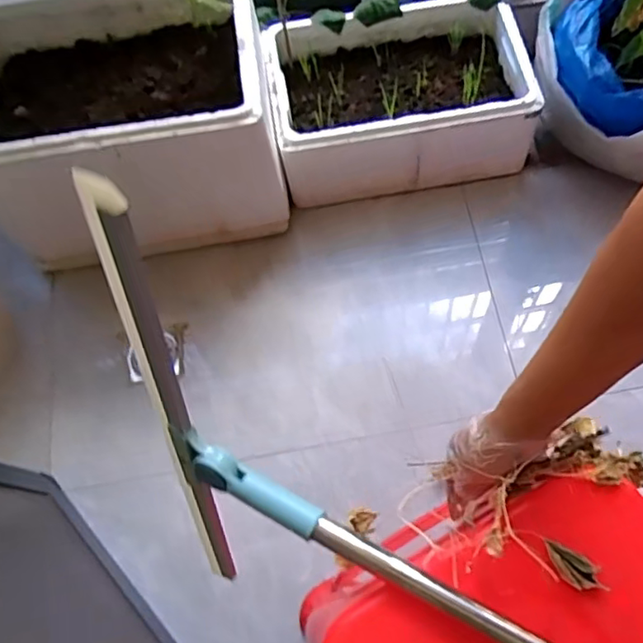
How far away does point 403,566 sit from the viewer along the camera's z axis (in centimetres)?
43.5

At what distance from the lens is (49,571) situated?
87.4 centimetres

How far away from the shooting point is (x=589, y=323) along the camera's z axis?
343 mm

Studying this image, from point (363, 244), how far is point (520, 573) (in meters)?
0.807

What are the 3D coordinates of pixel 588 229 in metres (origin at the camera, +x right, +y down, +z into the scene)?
(0.508, -0.174, 1.107)

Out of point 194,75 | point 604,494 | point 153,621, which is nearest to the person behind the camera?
point 604,494

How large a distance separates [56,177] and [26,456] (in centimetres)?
45.6

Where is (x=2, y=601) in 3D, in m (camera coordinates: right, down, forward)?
(-0.427, 0.379, 0.819)

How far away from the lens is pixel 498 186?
3.863 feet

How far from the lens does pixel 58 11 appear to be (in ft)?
3.442

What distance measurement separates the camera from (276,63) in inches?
44.86

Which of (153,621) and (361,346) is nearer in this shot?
(153,621)

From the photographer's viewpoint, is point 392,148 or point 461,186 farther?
point 461,186

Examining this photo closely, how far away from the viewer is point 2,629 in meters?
0.801

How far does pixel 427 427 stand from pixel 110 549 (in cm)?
55.2

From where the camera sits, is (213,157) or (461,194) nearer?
(213,157)

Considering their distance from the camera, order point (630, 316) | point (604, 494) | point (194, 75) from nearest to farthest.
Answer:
1. point (630, 316)
2. point (604, 494)
3. point (194, 75)

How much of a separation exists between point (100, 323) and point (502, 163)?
0.837 meters

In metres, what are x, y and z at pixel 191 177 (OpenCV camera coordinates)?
(-0.201, -0.225, 0.987)

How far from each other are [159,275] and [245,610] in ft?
1.985

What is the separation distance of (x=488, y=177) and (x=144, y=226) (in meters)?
0.654

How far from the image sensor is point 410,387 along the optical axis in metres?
1.062

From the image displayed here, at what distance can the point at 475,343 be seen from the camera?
108.4 centimetres
